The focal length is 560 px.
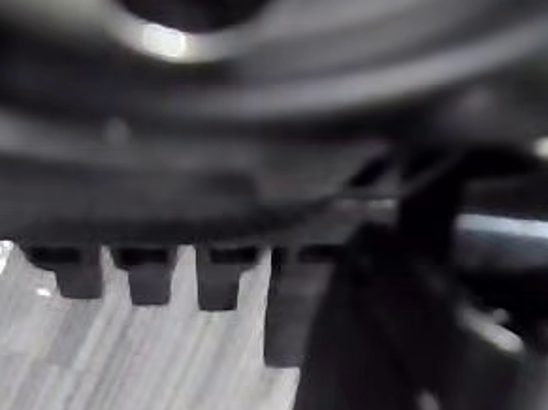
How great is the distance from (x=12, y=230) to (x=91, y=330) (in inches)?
23.80

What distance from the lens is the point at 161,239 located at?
0.082 metres

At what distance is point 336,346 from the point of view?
6.0 cm

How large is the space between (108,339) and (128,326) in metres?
0.030

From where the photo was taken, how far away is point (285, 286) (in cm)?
10.1

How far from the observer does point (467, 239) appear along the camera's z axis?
2.11 inches

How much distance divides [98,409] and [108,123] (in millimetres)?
675

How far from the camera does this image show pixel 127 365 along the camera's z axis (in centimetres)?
65.8

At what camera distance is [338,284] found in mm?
64

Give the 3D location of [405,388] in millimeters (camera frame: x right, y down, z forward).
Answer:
(11, 16, 49)

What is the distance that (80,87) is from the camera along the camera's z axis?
4.9cm

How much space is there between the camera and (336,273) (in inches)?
2.62

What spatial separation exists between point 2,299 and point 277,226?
600 millimetres

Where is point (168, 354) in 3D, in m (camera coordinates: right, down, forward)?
(-0.131, 0.187, 0.684)

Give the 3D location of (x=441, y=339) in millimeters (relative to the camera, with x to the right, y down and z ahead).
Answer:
(14, 11, 48)

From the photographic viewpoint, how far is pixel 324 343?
62mm
